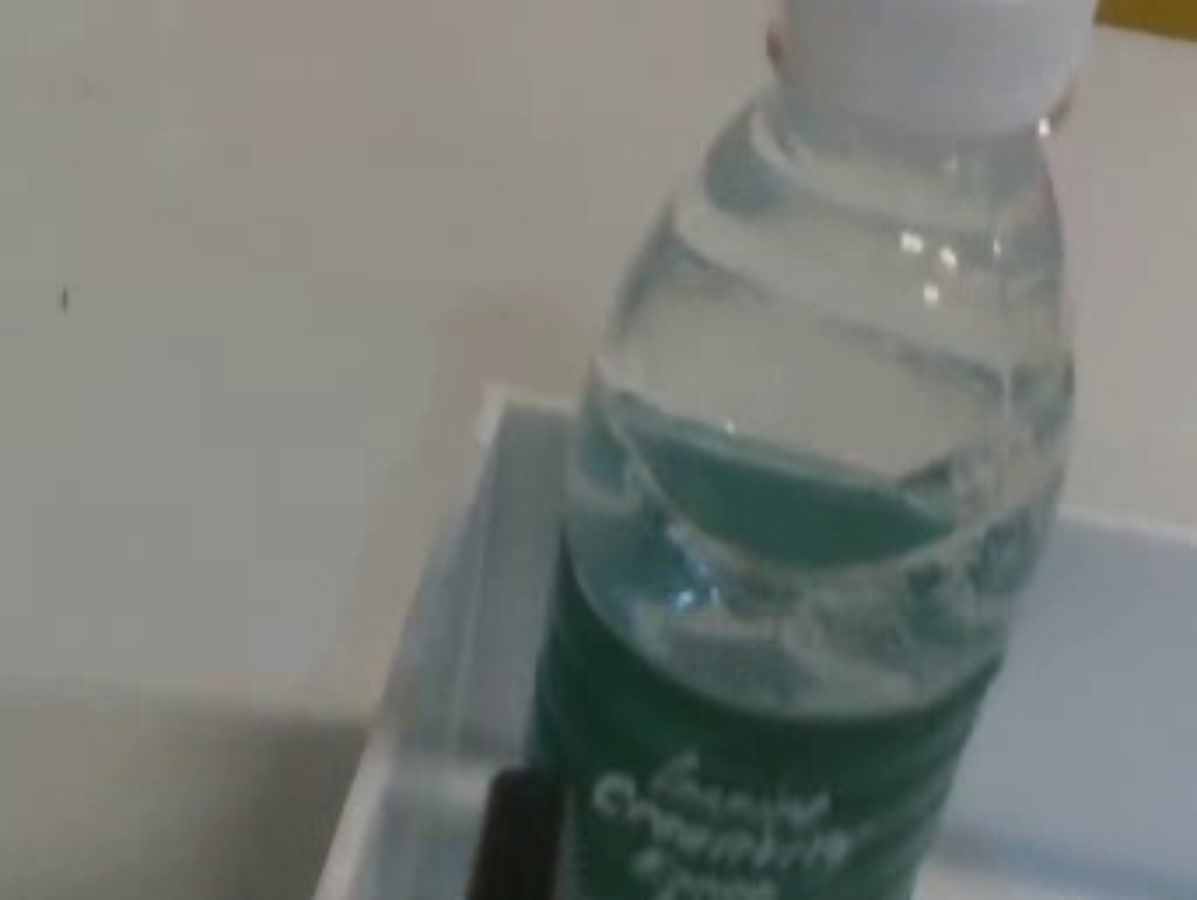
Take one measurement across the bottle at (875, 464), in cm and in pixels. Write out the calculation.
Physical size ≈ 5.7 cm
Opposite edges: (589, 378), (1048, 516)
Size in the image = √((1048 - 589)² + (516 - 378)²) = 479 px
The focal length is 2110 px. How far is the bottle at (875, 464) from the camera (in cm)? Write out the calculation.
Depth = focal length × physical size / size in the image = 2110 × 5.7 / 479 = 25.1 cm
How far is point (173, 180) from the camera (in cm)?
47.4
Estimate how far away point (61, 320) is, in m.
0.434
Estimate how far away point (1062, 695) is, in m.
0.337
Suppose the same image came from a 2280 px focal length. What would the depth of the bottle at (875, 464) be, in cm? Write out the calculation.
Depth = focal length × physical size / size in the image = 2280 × 5.7 / 479 = 27.1 cm
